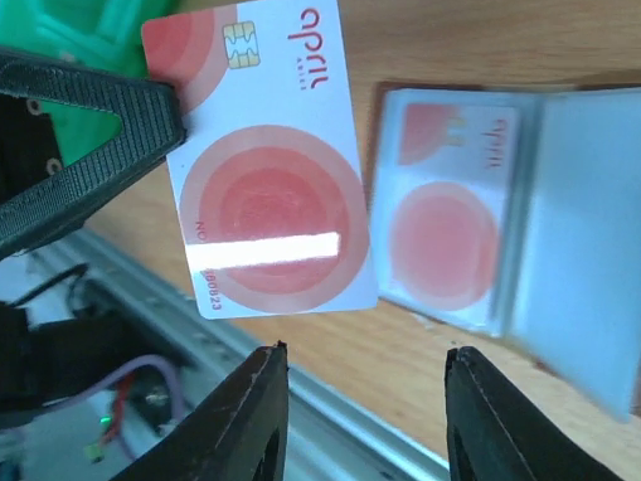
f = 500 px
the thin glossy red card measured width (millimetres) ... 53
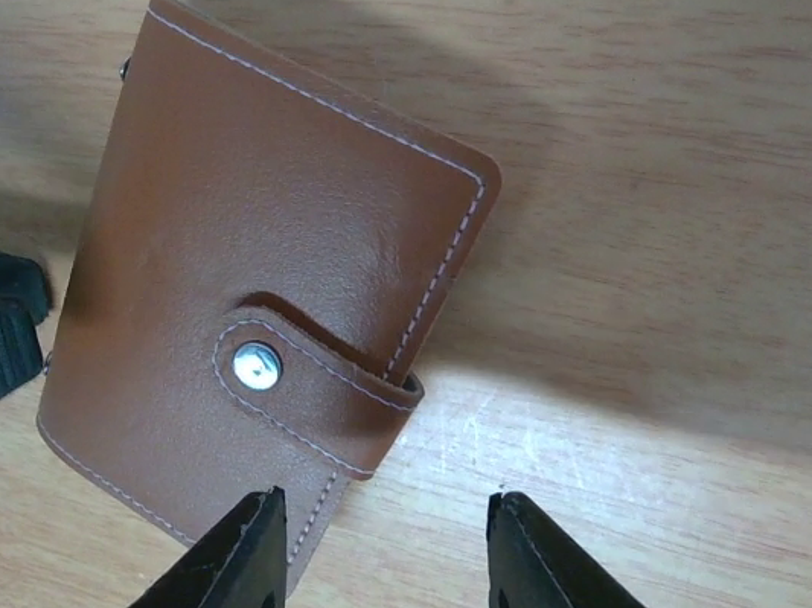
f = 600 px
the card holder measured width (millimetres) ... 77
